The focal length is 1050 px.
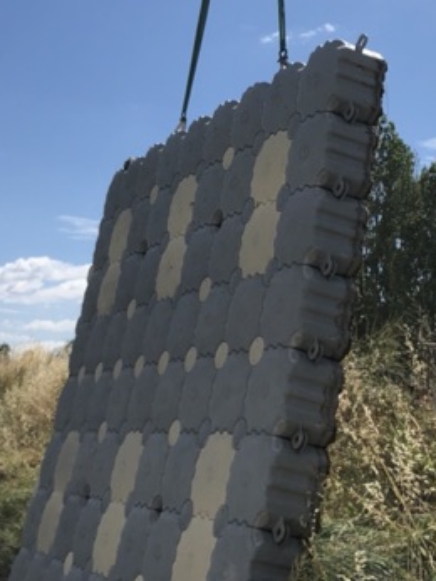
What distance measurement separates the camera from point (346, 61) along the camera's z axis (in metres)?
5.69

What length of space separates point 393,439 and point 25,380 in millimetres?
13588

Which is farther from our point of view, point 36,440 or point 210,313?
point 36,440

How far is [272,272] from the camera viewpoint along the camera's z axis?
5.89 metres

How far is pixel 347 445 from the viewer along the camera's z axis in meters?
6.50

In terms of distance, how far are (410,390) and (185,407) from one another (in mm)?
1823

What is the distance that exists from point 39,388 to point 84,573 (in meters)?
9.10

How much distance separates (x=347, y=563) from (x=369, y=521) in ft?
2.17

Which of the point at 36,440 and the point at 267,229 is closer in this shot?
the point at 267,229

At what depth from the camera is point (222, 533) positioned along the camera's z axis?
564cm

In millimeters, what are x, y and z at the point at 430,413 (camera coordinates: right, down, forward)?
(1339, 773, 6644)

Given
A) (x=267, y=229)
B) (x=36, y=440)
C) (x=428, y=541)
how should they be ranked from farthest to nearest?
(x=36, y=440) → (x=267, y=229) → (x=428, y=541)

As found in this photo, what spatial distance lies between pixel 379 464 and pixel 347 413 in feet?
3.82

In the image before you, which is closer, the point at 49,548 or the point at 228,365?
the point at 228,365

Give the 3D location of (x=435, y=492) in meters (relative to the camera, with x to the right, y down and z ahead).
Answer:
(1.13, 1.04, 5.52)

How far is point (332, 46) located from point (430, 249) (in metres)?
13.3

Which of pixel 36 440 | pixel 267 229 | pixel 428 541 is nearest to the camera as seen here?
pixel 428 541

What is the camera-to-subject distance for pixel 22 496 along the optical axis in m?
11.6

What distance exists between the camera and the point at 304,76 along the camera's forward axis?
5.97 metres

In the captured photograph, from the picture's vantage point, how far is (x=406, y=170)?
63.2 feet

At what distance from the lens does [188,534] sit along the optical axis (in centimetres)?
602

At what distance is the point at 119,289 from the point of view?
8236 millimetres

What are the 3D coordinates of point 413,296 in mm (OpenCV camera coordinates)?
(3431, 103, 18337)
